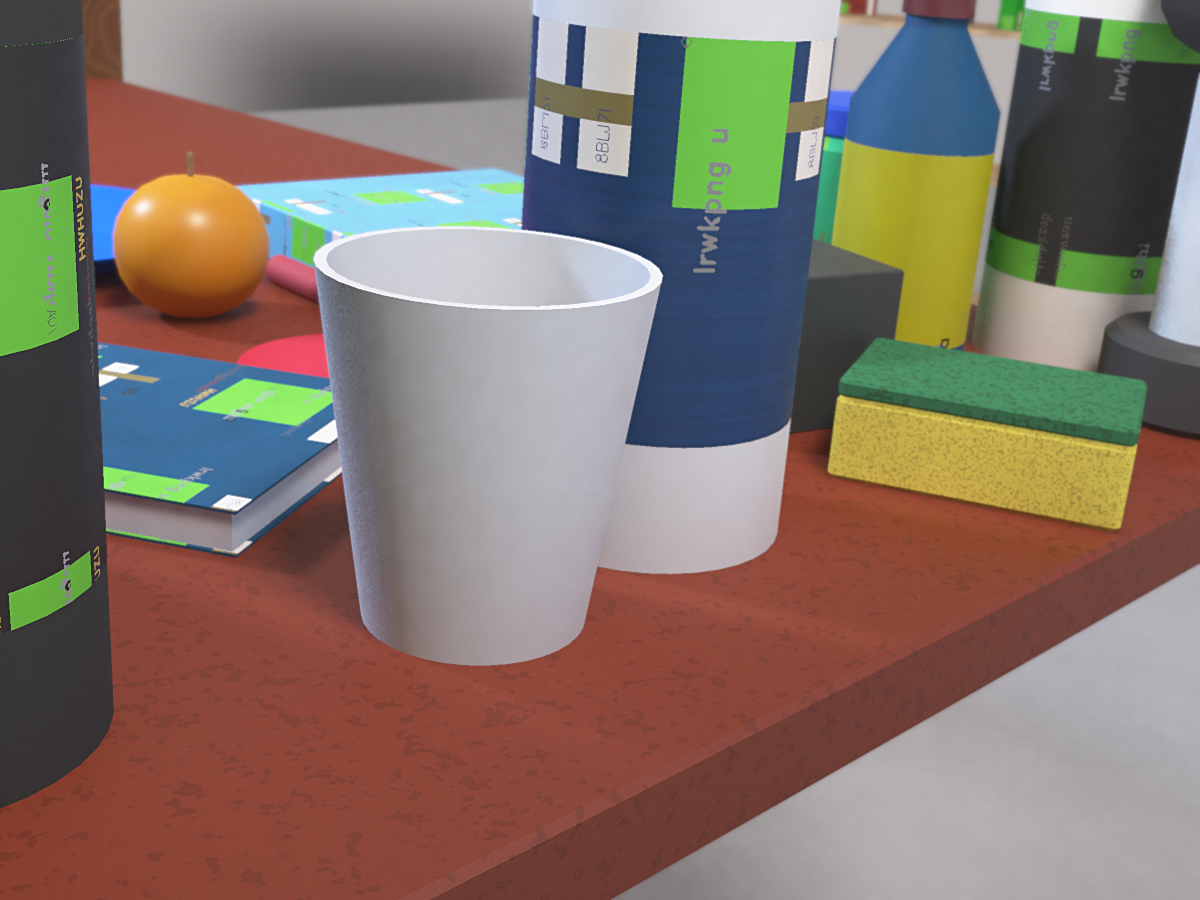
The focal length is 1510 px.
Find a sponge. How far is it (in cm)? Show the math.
Position in the image: (989, 432)
Opposite edges: (836, 407), (1134, 457)
Size in the image = √((1134 - 836)² + (457 - 407)²) = 302 px
Actual size ≈ 9.9 cm
Distance from the camera = focal length × actual size / size in the image = 1510 × 9.9 / 302 = 49.5 cm
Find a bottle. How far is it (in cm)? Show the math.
Position in the image: (922, 168)
Opposite edges: (843, 156), (990, 178)
Size in the image = √((990 - 843)² + (178 - 156)²) = 149 px
Actual size ≈ 6.2 cm
Distance from the camera = focal length × actual size / size in the image = 1510 × 6.2 / 149 = 62.8 cm
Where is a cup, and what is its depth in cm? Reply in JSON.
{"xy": [480, 427], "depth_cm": 35.8}
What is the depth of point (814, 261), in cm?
58.4
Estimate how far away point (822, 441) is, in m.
0.57
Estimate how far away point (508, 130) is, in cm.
569.4
